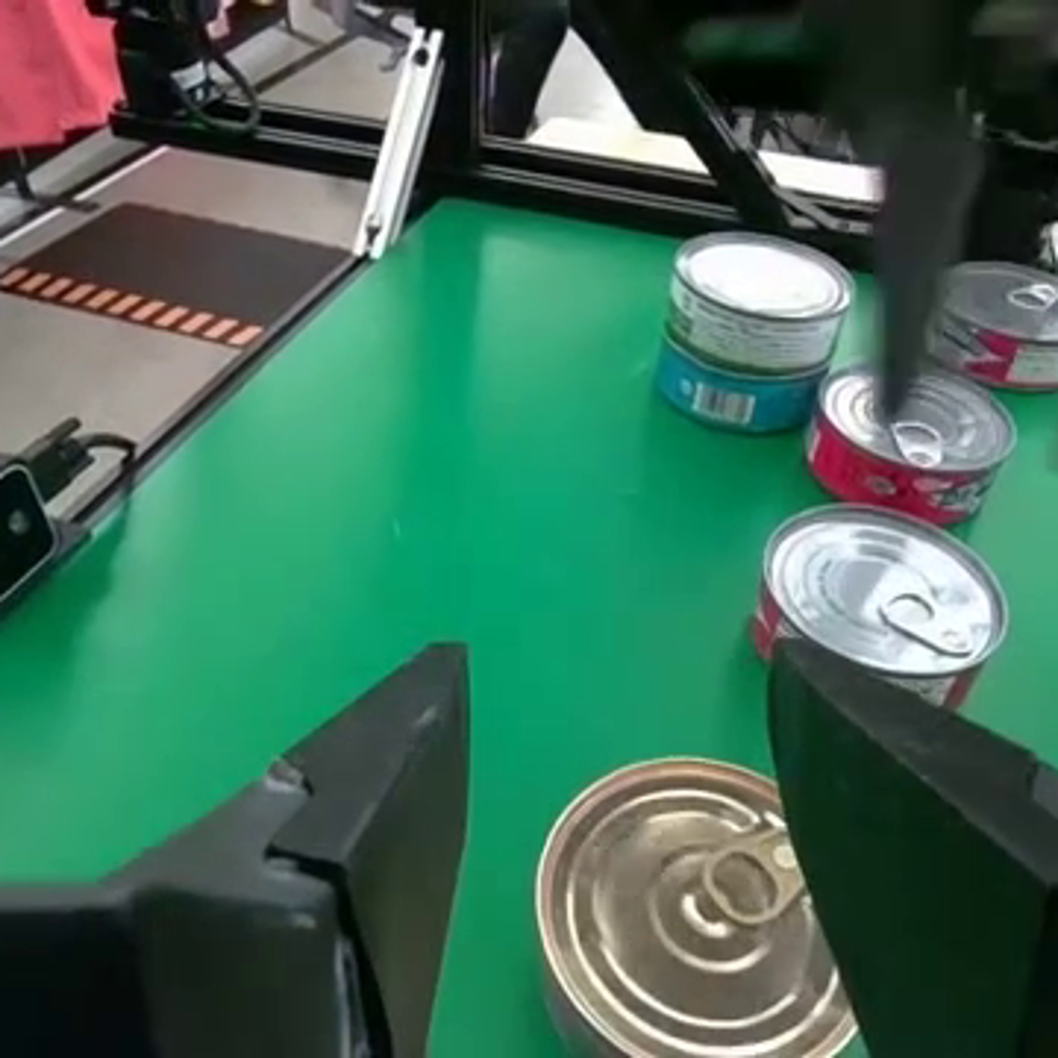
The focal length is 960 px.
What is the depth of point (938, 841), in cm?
7.1
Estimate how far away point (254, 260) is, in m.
2.474
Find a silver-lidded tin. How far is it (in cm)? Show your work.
Location: (883, 589)
Edges: (765, 565), (1002, 633)
Size in pixels = sqrt((1002 - 765)^2 + (633 - 565)^2) = 247 px
Real size ≈ 8.3 cm
Distance = focal length * real size / size in pixels = 960 * 8.3 / 247 = 32.3 cm
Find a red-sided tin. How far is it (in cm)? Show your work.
Location: (915, 465)
Edges: (816, 415), (1001, 464)
Size in pixels = sqrt((1001 - 816)^2 + (464 - 415)^2) = 191 px
Real size ≈ 7.8 cm
Distance = focal length * real size / size in pixels = 960 * 7.8 / 191 = 39.2 cm
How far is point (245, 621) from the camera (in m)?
0.364
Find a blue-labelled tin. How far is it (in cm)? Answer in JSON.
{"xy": [739, 401], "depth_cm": 46.1}
